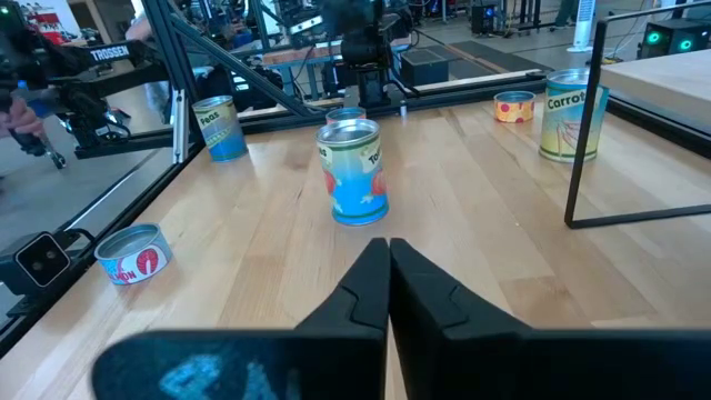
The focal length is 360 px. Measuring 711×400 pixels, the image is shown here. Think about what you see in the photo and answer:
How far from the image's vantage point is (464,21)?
4544mm

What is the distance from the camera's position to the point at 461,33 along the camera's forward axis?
14.673ft

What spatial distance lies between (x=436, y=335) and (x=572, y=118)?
448 mm

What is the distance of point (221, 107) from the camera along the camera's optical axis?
0.589 m

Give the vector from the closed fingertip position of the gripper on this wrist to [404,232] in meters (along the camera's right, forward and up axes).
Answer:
(0.042, 0.262, -0.017)

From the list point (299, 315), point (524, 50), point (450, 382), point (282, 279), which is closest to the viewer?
point (450, 382)

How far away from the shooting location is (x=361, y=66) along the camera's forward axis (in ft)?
2.255

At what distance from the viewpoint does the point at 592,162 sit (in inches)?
17.24

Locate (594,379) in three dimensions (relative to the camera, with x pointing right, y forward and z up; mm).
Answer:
(24, 35, -18)

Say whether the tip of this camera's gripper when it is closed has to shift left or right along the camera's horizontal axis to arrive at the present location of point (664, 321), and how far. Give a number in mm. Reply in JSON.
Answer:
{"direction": "right", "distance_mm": 199}

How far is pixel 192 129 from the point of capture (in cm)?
72.8

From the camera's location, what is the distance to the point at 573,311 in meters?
0.258

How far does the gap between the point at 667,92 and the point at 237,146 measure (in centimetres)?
56.9

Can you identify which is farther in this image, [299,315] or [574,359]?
[299,315]

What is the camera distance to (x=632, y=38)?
3.835 m

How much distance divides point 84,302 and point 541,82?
79.8 centimetres

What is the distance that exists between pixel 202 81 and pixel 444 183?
0.557 metres

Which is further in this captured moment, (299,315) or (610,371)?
(299,315)

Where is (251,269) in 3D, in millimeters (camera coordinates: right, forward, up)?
(-101, 356, -71)

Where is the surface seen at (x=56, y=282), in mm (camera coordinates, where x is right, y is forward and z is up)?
(-308, 369, -88)

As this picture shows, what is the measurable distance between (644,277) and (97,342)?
0.445m

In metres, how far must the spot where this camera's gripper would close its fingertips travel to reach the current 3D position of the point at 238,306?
0.245

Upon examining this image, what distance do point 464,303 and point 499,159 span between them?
17.91 inches

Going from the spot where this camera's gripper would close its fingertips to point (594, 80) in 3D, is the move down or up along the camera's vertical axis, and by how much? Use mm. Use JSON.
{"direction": "up", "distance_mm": 107}

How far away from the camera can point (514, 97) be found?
596 millimetres

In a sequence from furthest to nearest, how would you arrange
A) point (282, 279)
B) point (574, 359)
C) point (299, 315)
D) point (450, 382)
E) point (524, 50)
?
point (524, 50) > point (282, 279) > point (299, 315) > point (450, 382) > point (574, 359)

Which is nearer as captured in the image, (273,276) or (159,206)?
(273,276)
